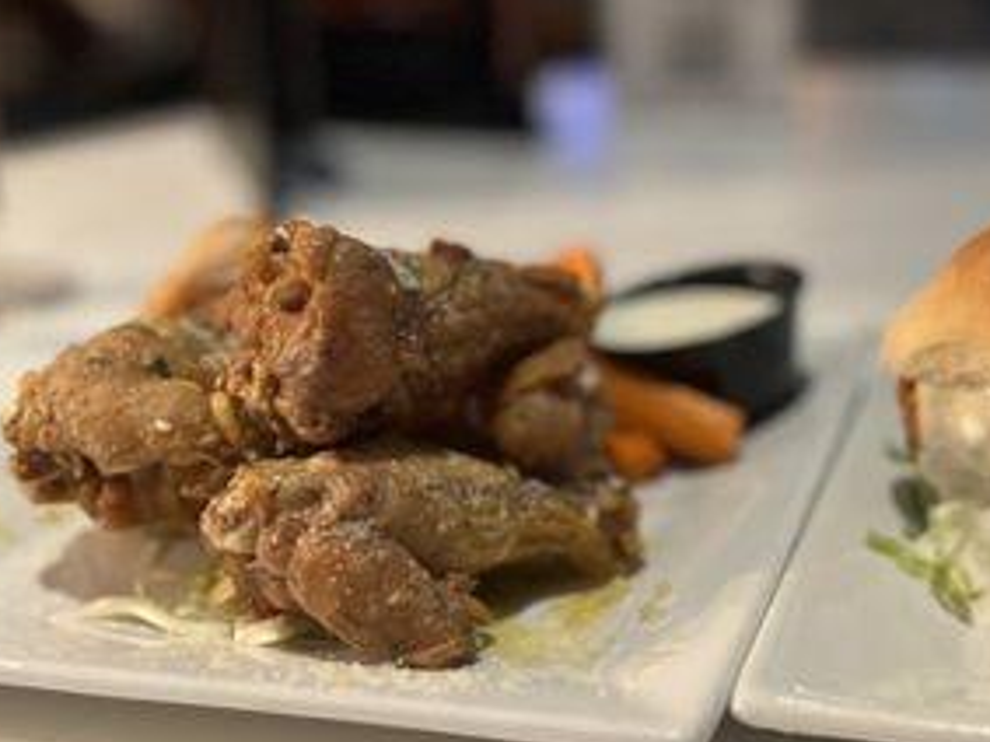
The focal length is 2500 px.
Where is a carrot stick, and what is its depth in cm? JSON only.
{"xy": [673, 414], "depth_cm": 53.7}
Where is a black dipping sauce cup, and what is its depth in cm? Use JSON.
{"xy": [739, 351], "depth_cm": 54.9}
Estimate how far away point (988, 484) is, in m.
0.472
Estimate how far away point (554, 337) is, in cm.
49.4
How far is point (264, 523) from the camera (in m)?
0.425
